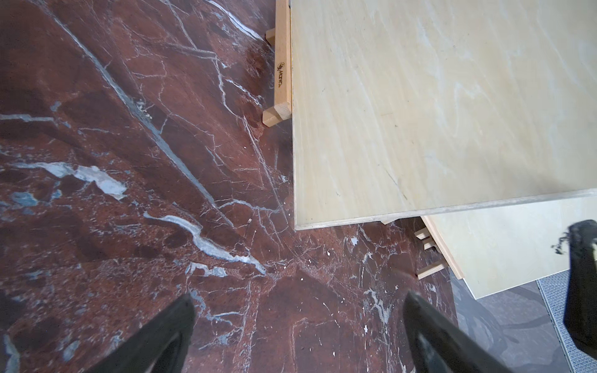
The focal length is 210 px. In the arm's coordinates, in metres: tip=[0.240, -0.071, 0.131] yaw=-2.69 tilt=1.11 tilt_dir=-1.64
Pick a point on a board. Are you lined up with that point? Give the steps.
Board: at (444, 96)
Where the gripper would land if it went straight down: (193, 295)
Offset right in the picture ≈ 0.112 m
Offset up in the picture ≈ 0.147 m
Picture right, in the arm's axes = (cos(yaw), sin(yaw)) = (cos(-2.69), sin(-2.69)) = (-0.900, -0.436)
Picture up, in the arm's axes = (-sin(yaw), cos(yaw)) = (0.436, -0.900)
Move = offset right * picture right + offset up * picture up = 0.112 * (-0.900, -0.436) + 0.147 * (0.436, -0.900) = (-0.037, -0.181) m
New position = tip + move = (0.240, -0.071) + (-0.037, -0.181) = (0.203, -0.252) m
Length of the move = sqrt((-0.037)^2 + (-0.181)^2) = 0.185 m
Lined up (within 0.02 m)? 0.185 >= 0.02, so no
